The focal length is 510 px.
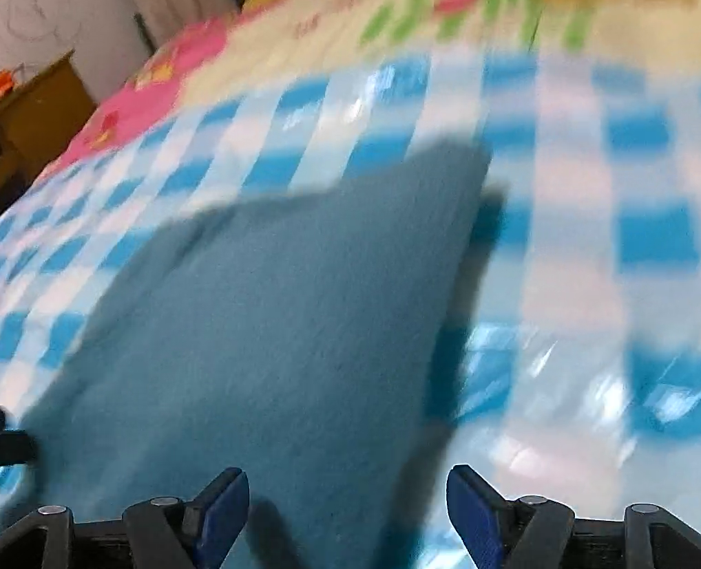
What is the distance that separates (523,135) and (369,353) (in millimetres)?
261

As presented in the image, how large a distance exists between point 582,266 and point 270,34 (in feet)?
2.714

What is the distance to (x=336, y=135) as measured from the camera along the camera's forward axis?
0.491m

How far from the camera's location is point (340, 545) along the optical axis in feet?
0.494

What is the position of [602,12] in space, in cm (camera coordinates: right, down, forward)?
(33.9, -38.6, 57.3)

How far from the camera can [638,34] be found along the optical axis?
0.503 meters

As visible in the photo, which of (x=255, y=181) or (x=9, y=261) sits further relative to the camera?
(x=9, y=261)

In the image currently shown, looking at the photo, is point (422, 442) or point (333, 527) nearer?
point (333, 527)

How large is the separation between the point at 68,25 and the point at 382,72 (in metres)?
2.053

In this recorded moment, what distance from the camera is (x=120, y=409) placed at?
0.242 metres

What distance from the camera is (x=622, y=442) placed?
0.197 m

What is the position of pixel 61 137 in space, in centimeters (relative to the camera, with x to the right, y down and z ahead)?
(-87.8, -47.9, 136.1)

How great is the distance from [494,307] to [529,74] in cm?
28.7

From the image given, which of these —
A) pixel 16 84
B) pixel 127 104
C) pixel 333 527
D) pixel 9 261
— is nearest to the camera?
pixel 333 527

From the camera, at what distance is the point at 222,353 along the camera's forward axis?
24.3 centimetres

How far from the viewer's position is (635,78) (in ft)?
1.382

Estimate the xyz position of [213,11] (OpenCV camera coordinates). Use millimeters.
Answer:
(-610, -1266, 2053)

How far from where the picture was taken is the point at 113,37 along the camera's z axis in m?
2.053

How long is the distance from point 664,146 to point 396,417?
0.945 ft

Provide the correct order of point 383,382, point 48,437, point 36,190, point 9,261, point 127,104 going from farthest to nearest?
point 127,104 → point 36,190 → point 9,261 → point 48,437 → point 383,382

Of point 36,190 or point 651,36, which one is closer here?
point 651,36

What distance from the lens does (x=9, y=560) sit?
6.0 centimetres

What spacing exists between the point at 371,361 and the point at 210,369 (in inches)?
3.10
